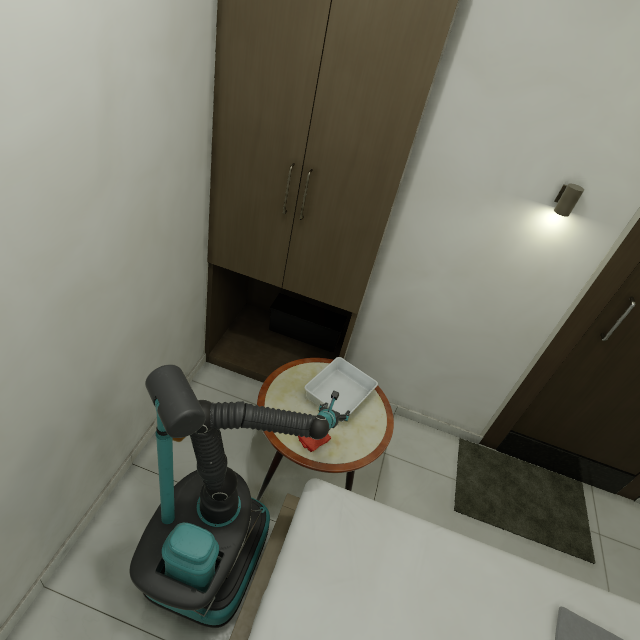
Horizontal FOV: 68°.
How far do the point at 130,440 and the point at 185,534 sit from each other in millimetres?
776

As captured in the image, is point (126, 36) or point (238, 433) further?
point (238, 433)

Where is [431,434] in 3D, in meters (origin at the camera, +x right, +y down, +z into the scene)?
(0.671, 0.689, 2.845)

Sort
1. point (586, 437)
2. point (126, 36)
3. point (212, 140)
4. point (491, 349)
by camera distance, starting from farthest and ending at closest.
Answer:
point (586, 437)
point (491, 349)
point (212, 140)
point (126, 36)

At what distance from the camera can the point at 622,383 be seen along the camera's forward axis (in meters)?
2.322

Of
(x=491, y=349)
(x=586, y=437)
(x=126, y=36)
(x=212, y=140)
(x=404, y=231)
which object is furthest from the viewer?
(x=586, y=437)

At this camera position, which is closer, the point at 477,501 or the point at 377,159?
the point at 377,159

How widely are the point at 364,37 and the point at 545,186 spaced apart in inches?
35.64

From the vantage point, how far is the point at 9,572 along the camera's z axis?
1.651 m

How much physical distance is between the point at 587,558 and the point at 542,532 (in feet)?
0.775

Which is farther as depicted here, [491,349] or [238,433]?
[238,433]

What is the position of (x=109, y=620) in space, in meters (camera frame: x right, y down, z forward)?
(-0.827, 1.180, 1.857)

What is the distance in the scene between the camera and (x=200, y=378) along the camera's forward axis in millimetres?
2831

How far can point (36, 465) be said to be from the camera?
159.0cm

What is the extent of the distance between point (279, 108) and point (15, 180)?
1.047 m

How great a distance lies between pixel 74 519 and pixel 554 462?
2.520m

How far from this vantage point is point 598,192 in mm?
1843

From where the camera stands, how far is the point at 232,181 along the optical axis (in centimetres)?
210.1

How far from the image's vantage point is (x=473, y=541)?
1714 mm

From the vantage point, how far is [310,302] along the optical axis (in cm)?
313.4

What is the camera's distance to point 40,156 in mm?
1163

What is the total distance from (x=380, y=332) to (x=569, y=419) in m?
1.120

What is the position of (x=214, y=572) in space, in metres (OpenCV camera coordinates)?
(-0.415, 0.993, 1.860)
